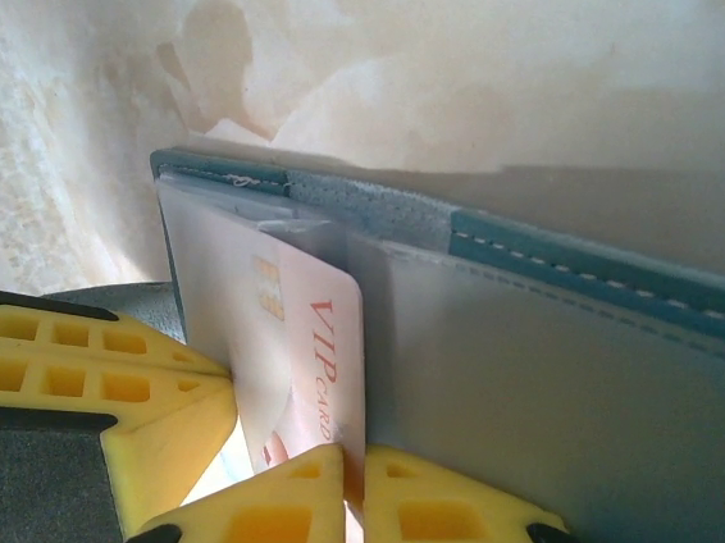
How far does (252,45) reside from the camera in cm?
9.5

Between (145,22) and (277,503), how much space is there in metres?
0.114

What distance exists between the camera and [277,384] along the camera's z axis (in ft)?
0.346

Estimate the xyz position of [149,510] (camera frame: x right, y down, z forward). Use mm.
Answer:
(-45, 51, 104)

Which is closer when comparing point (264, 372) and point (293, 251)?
point (293, 251)

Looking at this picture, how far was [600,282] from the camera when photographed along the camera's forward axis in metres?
0.061

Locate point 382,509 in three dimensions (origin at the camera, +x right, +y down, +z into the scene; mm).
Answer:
(3, 32, 67)

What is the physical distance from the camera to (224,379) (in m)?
0.125

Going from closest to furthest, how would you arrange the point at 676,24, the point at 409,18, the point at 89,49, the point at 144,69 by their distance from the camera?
1. the point at 676,24
2. the point at 409,18
3. the point at 144,69
4. the point at 89,49

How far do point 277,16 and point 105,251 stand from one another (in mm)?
151

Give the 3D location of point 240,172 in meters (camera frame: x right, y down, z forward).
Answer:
(-0.026, -0.021, 0.107)

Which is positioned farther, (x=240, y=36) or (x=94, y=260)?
(x=94, y=260)

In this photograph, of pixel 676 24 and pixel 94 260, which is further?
pixel 94 260

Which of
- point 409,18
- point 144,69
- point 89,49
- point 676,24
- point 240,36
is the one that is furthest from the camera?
point 89,49

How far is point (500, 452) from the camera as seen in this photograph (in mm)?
77

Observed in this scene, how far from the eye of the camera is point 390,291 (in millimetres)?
82

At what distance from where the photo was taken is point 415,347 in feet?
0.269

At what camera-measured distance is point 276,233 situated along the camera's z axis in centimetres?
9.1

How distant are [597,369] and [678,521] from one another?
0.021 m

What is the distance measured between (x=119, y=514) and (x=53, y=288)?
249mm

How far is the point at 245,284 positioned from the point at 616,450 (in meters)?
0.072

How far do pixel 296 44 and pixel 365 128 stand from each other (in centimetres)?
2.0

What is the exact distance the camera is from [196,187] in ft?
0.376
